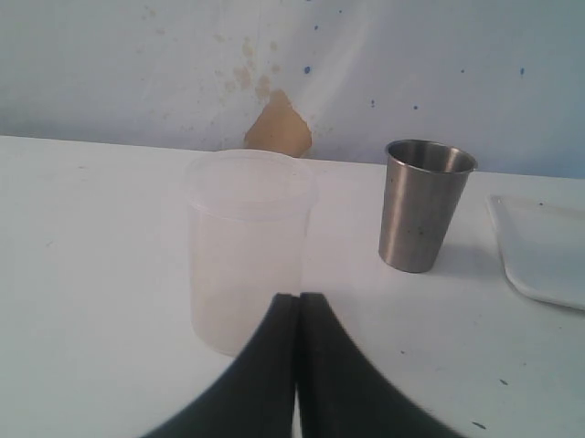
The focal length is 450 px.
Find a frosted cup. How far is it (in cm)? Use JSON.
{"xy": [249, 246], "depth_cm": 29.1}
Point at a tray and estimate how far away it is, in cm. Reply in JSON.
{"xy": [544, 256], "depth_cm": 51.4}
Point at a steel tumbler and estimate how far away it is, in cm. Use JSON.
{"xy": [424, 205], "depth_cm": 42.5}
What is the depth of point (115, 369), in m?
0.334
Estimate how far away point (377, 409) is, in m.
0.067
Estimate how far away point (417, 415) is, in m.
0.066
